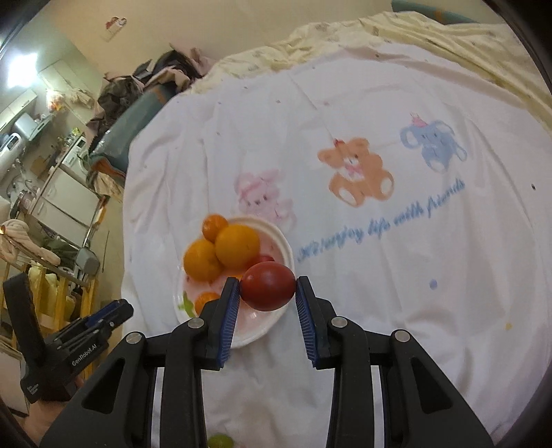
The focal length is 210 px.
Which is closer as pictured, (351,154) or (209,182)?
(351,154)

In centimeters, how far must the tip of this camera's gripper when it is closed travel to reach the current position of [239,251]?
15.1

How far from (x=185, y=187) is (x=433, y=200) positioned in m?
0.456

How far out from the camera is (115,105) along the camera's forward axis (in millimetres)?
571

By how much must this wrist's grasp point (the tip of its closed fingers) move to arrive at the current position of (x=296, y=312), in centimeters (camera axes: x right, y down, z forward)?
(3.3, 6.4, 11.4)

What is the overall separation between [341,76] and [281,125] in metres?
0.247

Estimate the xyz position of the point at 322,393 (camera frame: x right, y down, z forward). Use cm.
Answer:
(5.9, 17.7, 17.4)

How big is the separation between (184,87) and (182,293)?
86.4 cm

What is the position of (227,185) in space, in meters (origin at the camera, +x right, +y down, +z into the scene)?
(-0.078, -0.085, 0.397)

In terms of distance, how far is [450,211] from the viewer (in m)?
0.200

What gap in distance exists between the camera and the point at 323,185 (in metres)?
0.305

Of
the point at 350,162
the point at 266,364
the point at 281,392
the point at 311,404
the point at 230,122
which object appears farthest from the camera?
the point at 230,122

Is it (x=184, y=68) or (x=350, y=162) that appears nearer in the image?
(x=350, y=162)

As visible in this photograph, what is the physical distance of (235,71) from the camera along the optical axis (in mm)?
639

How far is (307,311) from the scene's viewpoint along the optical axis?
0.086 meters

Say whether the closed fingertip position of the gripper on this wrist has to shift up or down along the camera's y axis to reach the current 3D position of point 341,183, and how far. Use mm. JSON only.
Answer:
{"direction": "up", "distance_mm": 104}

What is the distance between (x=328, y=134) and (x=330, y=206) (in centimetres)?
15.8

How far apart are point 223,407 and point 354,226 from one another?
0.298 meters

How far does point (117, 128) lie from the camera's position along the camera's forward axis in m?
0.448

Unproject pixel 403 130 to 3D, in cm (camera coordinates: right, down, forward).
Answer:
(23.7, -17.4, 28.5)

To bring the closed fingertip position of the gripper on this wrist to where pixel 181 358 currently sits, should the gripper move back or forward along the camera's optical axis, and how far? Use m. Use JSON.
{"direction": "back", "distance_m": 0.074}

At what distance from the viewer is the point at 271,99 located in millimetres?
485

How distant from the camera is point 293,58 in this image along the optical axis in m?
0.627

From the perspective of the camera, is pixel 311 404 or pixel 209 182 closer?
pixel 311 404

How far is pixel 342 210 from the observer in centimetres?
27.0

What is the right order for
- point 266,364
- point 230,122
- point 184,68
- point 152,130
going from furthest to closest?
point 184,68 > point 152,130 > point 230,122 > point 266,364

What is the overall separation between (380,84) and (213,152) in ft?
1.381
